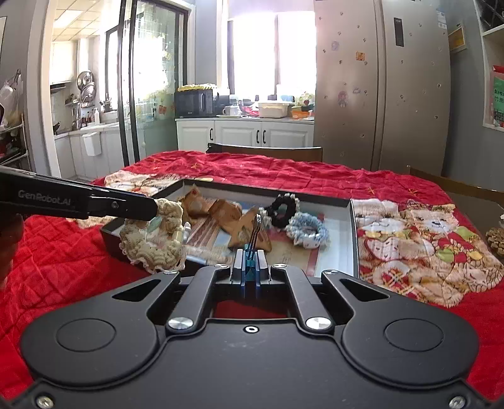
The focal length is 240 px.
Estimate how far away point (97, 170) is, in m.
2.673
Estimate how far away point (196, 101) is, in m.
2.043
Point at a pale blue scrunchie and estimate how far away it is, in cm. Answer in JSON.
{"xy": [296, 230], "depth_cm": 30.6}
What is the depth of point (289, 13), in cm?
177.4
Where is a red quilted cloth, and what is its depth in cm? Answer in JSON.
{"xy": [63, 264], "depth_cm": 25.0}
